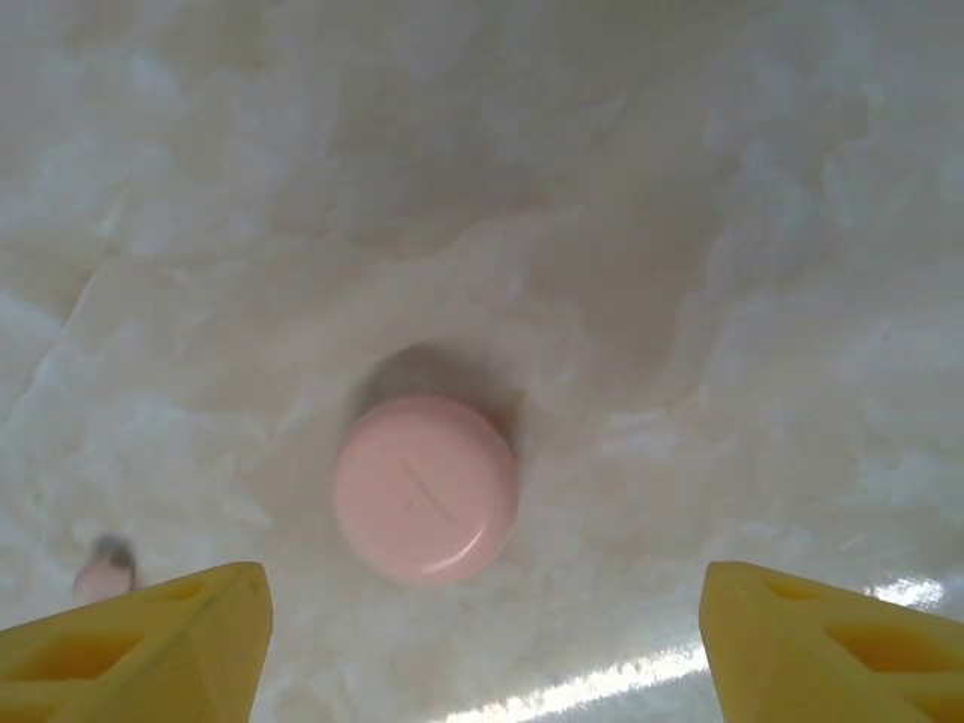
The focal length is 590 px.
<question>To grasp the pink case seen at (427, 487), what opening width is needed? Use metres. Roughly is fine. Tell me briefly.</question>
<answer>Looks like 0.05 m.</answer>
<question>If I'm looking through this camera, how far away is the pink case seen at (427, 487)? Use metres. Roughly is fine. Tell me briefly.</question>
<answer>I'd estimate 0.14 m.</answer>
